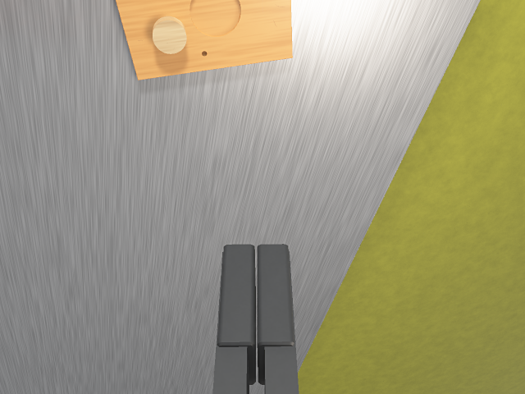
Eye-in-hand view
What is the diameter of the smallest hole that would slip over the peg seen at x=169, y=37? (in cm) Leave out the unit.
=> 2.9
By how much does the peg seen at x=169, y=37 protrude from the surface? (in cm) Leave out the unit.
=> 1.1
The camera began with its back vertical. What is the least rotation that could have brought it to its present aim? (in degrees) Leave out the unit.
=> 49
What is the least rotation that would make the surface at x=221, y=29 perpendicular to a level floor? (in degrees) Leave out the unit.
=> 89
